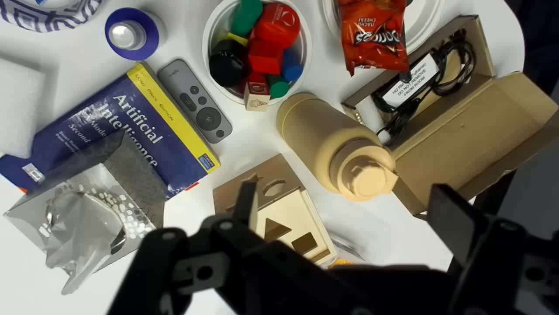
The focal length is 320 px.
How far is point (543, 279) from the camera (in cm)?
11.3
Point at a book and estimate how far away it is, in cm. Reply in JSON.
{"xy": [132, 106], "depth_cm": 44.1}
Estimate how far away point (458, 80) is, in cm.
58.7
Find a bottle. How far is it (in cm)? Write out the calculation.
Position in the image: (338, 148)
Edges: (317, 179), (353, 120)
Size in pixels = √((353 - 317)² + (179 - 120)²) = 69 px
Physical size ≈ 8.2 cm
Depth = focal length × physical size / size in pixels = 320 × 8.2 / 69 = 38.0 cm
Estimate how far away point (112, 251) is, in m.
0.374
